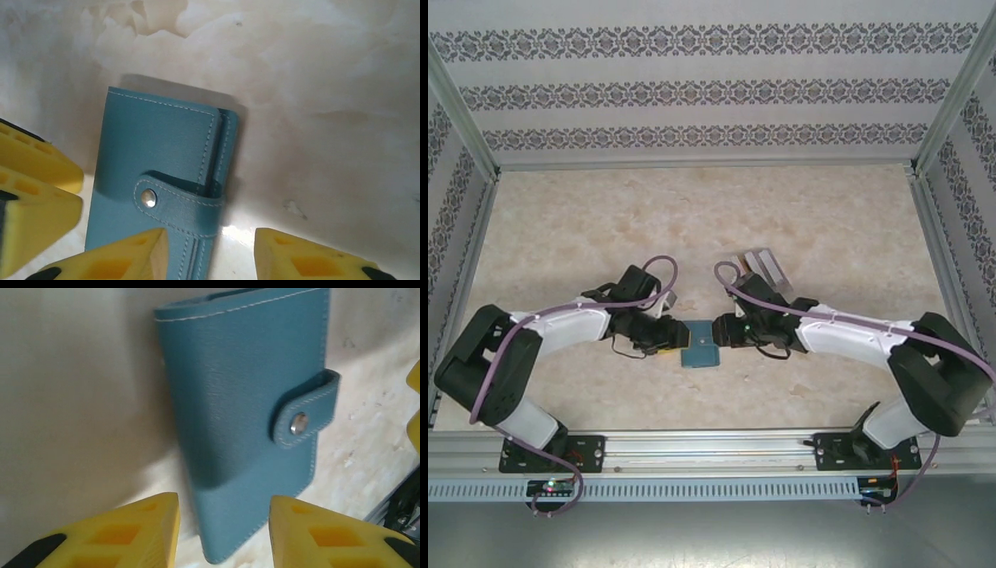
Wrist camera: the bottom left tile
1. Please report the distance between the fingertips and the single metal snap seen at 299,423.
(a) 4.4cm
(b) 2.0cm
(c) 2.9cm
(a) 4.4cm
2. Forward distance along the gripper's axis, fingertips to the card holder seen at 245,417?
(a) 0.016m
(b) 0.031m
(a) 0.016m
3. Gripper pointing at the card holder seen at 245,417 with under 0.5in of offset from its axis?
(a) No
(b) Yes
(a) No
